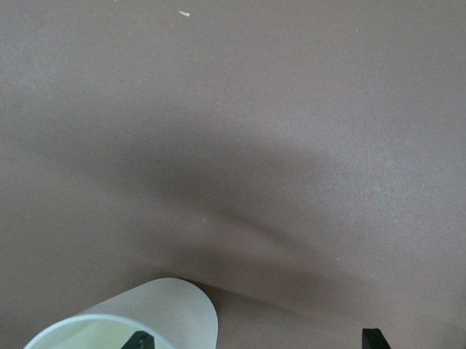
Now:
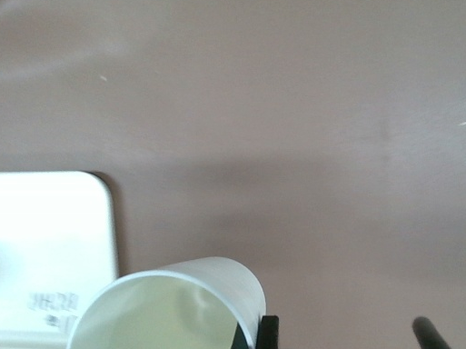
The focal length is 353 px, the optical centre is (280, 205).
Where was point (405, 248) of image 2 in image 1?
[26, 190]
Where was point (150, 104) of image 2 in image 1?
out of view
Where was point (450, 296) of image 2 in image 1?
[73, 297]
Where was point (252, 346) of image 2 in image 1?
on the gripper
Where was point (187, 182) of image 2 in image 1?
out of view
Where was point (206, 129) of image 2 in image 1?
out of view
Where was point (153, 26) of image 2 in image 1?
out of view
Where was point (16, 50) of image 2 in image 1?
out of view
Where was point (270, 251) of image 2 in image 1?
out of view
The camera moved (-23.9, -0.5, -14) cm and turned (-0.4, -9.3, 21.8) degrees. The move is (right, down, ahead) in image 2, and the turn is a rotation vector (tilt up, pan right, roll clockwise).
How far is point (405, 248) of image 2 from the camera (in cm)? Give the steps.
Match in image 1: (26, 190)
Lens distortion: small
With the camera's turn undone = (26, 190) rotated by (0.4, 9.3, -21.8) degrees = (114, 266)
Shift in x = 114 - 405 = -291 px
Pixels from centre = 114 - 280 = -166 px
Depth = (focal length · move right - pixels from centre · move ahead) / shift = (353 · (-23.9) - (-166) · (-14)) / (-291) = (-8436.7 - 2324) / (-291) = -10760.7 / (-291) = 37.0 cm
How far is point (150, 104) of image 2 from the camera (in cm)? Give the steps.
Match in image 1: out of view, so can't triangulate
Depth by eye ≈ 38.5 cm
